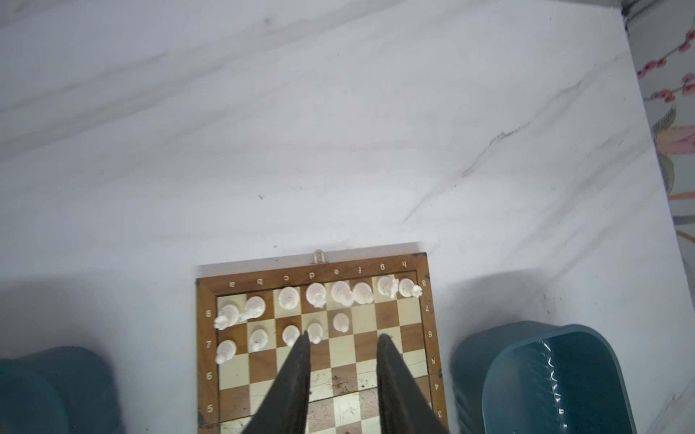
With respect to the fingers, the board at <235, 383> is located on the left.
The white pawn at <341, 293> sits 15.3 cm from the gripper's fingertips.
Seen from the wrist camera, the board at <235, 383> sits off the gripper axis vertically, at 14.4 cm down.
The along-axis distance from the fingertips to the board at <235, 383> works out to 7.3 cm.
